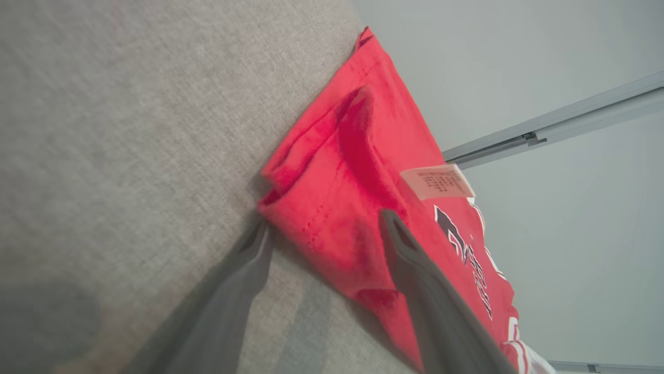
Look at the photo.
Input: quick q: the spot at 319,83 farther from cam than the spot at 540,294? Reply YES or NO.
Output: NO
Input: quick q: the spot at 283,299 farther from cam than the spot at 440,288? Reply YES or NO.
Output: YES
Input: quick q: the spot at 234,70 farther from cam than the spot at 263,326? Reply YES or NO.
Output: YES
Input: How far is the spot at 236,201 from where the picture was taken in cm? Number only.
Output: 8.7
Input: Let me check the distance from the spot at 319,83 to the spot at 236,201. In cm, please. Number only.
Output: 8.9
